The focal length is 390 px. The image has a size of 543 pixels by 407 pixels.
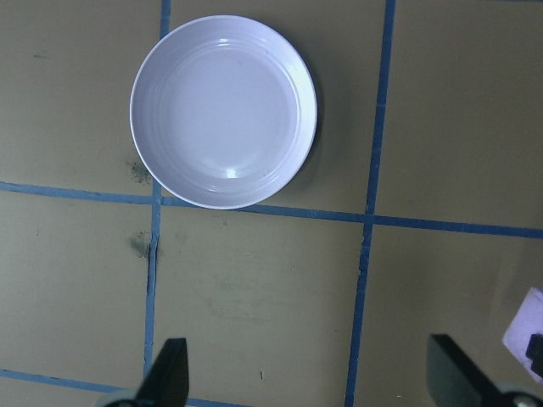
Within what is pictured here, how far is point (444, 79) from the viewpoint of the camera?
403 mm

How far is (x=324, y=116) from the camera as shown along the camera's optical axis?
1.375ft

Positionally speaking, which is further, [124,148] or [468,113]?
[124,148]

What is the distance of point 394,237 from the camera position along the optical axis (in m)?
0.423

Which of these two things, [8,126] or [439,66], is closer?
[439,66]

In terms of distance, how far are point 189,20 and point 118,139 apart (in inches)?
6.05

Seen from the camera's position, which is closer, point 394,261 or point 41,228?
point 394,261

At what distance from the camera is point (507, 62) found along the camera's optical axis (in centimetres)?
39.5

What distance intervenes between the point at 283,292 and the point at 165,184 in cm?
17.6

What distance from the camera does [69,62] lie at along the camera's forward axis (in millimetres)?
444

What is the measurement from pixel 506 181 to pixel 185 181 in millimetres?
339

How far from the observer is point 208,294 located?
45.1cm

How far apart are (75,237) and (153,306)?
122 mm

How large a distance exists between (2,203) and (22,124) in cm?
9.9

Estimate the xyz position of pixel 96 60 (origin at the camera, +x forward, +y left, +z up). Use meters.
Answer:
(0.441, 0.203, 0.158)

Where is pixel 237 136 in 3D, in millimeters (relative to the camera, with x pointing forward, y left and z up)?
(429, 42, 70)

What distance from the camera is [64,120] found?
0.451 m

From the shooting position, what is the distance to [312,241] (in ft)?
1.419

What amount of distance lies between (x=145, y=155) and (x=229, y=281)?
0.167 meters

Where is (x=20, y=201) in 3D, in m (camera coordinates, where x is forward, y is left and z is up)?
(0.466, 0.305, 0.000)

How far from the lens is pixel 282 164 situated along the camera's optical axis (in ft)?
1.381
